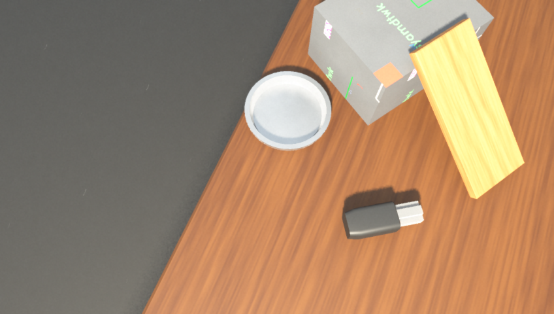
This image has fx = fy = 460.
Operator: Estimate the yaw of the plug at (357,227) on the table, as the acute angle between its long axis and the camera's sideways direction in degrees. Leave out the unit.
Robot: 11
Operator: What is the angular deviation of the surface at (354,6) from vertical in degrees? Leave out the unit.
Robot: 90
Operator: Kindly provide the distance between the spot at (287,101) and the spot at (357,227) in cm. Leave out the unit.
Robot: 9.4
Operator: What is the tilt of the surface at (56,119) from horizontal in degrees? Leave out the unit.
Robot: 0
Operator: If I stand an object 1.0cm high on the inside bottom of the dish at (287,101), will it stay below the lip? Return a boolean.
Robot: false
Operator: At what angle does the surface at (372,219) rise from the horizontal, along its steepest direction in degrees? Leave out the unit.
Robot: 0
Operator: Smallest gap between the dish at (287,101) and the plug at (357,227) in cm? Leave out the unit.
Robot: 4.6
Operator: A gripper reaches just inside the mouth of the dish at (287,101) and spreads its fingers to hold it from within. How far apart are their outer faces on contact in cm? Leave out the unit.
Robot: 4.8
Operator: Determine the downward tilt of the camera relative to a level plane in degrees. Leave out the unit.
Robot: 69
